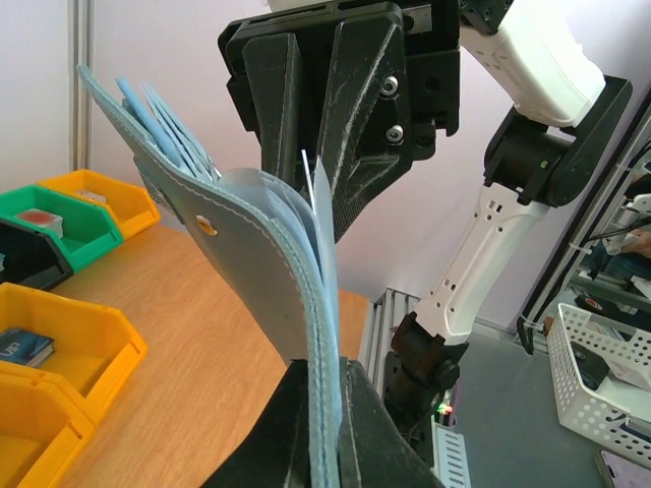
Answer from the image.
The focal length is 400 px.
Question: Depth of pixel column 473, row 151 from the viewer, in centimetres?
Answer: 70.9 cm from the camera.

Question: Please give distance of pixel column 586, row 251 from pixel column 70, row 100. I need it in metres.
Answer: Around 1.038 m.

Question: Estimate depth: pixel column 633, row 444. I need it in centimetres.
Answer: Roughly 57.4 cm.

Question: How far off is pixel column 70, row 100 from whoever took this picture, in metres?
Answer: Roughly 0.795 m.

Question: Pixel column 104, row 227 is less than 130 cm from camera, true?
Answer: Yes

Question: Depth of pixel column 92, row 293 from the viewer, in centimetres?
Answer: Depth: 60.4 cm.

